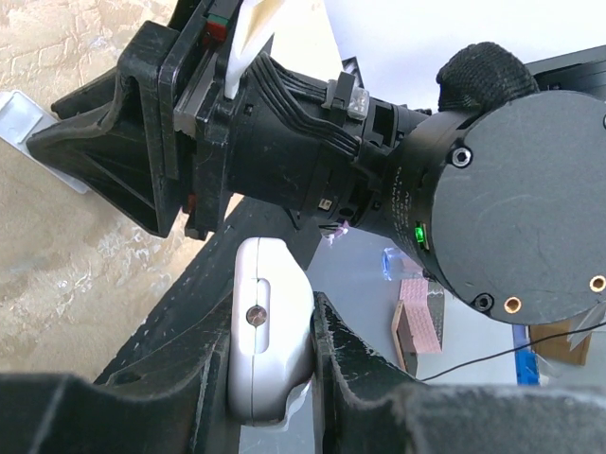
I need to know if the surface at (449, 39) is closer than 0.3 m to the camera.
no

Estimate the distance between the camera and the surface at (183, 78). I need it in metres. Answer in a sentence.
The distance from the camera to the surface at (183, 78) comes out to 0.124 m.

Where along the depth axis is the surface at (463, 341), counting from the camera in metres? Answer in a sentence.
The photo places the surface at (463, 341) at a depth of 2.767 m.

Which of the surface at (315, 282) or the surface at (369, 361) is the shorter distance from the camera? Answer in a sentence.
Comparing how far the surface at (315, 282) and the surface at (369, 361) are from the camera, the nearer is the surface at (369, 361).

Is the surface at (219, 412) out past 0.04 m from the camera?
yes

